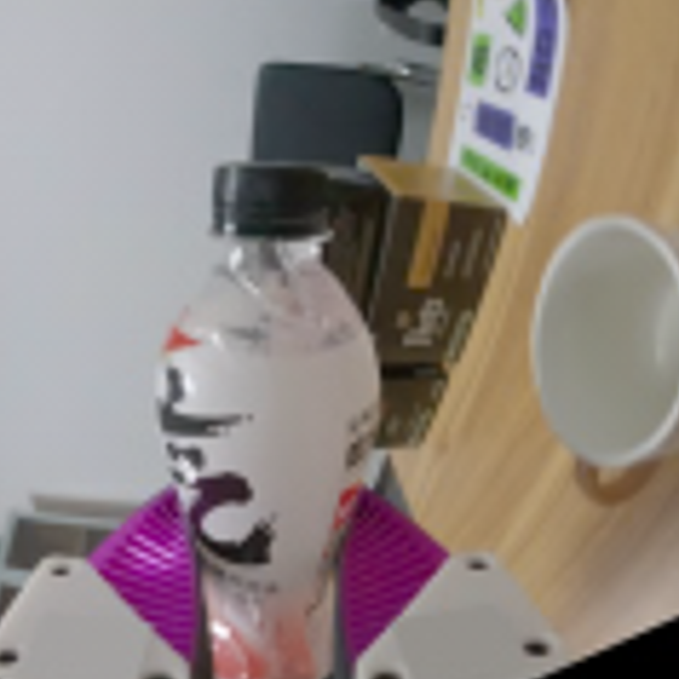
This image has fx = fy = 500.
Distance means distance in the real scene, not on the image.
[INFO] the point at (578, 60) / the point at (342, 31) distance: 1305 millimetres
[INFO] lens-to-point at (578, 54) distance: 262 millimetres
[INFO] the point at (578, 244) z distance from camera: 181 millimetres
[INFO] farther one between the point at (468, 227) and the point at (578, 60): The point at (468, 227)
